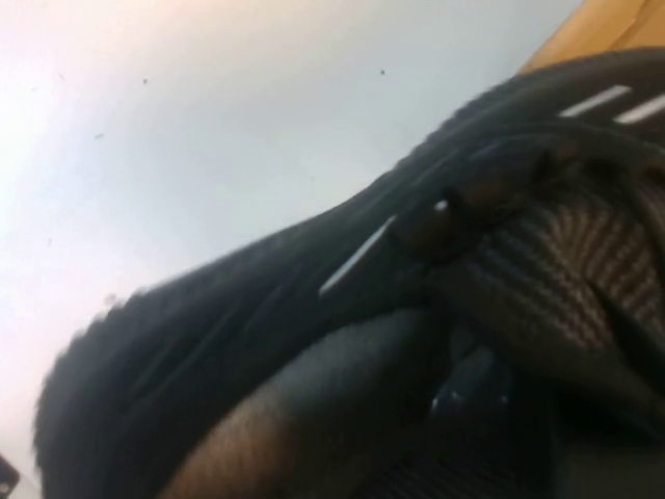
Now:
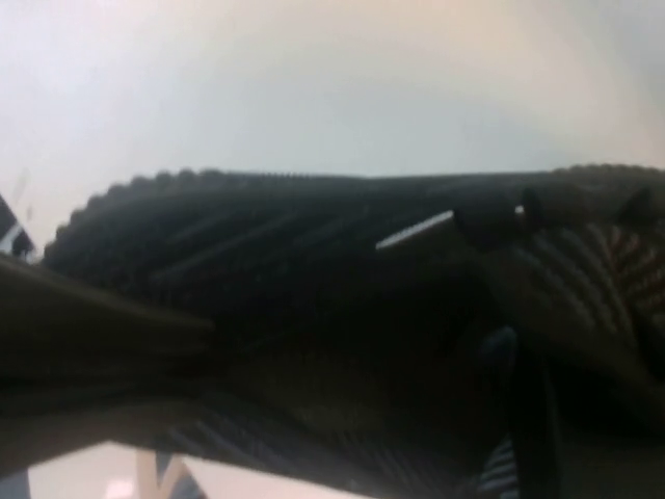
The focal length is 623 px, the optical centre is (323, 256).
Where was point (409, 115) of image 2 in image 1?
[275, 228]
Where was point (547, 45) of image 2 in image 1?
[364, 163]
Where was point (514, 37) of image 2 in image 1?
[340, 161]
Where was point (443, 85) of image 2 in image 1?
[296, 202]
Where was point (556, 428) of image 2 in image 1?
on the gripper
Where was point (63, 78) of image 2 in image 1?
out of view
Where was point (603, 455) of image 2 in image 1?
on the gripper
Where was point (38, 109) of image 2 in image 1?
out of view
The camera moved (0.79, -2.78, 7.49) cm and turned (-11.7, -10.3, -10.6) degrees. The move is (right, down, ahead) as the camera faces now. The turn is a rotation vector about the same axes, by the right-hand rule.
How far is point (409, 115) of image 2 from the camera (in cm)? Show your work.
Match in image 1: (275, 228)
Lens distortion: small
Corrected for the turn = (275, 228) rotated by (11.7, 10.3, 10.6) degrees = (406, 99)
Disparity in y = 99 - 115 = -16 px
Pixels from centre = 99 - 256 = -157 px
Depth = (focal length × move down - pixels from centre × move ahead) / disparity = (623 × (-2.78) - (-157) × 7.49) / (-16) = (-1731.94 - (-1175.93)) / (-16) = -556.01 / (-16) = 34.8 cm
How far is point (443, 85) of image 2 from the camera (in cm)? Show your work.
Match in image 1: (296, 202)
Lens distortion: small
Corrected for the turn = (296, 202) rotated by (11.7, 10.3, 10.6) degrees = (433, 75)
Disparity in x = 433 - 443 = -10 px
Pixels from centre = 433 - 323 = 110 px
Depth = (focal length × move right - pixels from centre × move ahead) / disparity = (623 × 0.79 - 110 × 7.49) / (-10) = (492.17 - 823.9) / (-10) = -331.73 / (-10) = 33.2 cm
